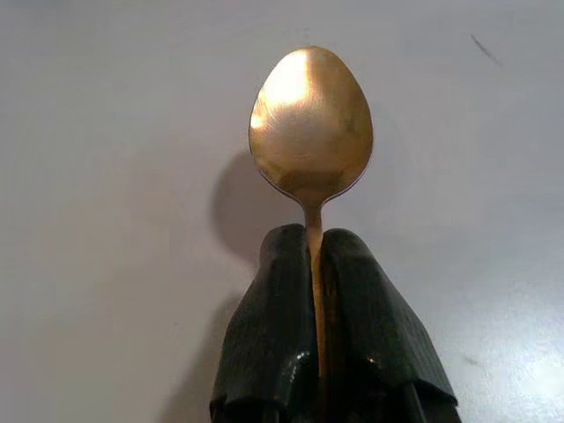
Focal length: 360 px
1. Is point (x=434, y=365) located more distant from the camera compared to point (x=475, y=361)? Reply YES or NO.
NO.
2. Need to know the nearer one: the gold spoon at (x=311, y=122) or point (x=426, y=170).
The gold spoon at (x=311, y=122).
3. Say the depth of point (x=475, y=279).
0.119 meters.
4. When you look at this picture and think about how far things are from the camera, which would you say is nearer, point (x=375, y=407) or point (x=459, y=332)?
Point (x=375, y=407).
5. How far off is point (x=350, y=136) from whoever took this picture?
0.118 meters.
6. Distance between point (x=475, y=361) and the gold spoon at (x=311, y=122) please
0.089 meters.
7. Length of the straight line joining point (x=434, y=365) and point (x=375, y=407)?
0.012 meters.
